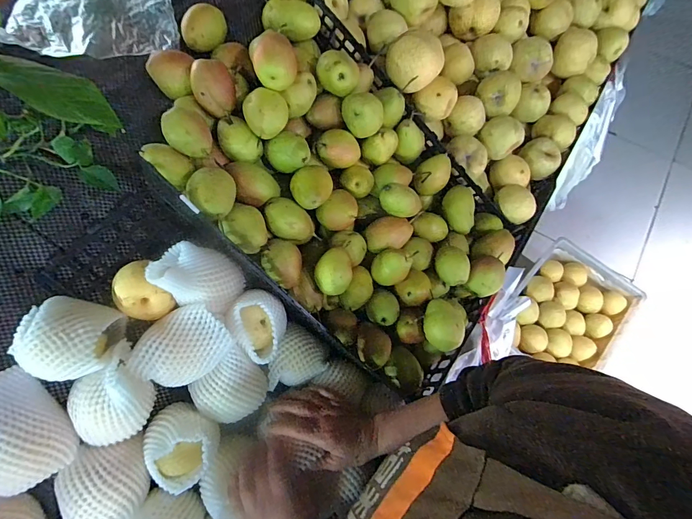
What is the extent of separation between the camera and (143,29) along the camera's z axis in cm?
59.8

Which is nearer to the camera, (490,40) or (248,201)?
(248,201)

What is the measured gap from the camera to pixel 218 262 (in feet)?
1.67

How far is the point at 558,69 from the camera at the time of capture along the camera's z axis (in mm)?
894

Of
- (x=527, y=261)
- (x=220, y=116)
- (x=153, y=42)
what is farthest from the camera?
(x=527, y=261)

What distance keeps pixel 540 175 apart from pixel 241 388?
71.8 centimetres

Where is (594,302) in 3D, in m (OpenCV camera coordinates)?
(0.941, 0.161, 1.393)

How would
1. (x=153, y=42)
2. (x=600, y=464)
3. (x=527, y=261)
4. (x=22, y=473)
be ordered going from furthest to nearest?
(x=527, y=261) > (x=153, y=42) > (x=22, y=473) > (x=600, y=464)

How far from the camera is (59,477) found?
0.43m

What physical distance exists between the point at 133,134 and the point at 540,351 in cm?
138.1

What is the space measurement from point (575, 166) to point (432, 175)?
696 mm

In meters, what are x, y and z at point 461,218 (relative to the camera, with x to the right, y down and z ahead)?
(0.209, -0.073, 0.664)

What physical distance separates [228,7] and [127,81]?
0.826 ft

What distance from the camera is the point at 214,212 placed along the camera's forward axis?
479 mm

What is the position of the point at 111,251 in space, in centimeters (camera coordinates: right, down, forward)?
(-33.7, -1.1, 52.9)

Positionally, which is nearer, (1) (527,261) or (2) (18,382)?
(2) (18,382)

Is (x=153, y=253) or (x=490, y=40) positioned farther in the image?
(x=490, y=40)

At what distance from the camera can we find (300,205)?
0.54 m

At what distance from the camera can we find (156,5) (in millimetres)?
592

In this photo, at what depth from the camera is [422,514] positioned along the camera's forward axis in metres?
0.29

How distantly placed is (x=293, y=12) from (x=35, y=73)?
0.37 metres

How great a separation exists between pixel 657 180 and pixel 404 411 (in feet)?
8.02

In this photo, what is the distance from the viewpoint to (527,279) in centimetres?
138.2
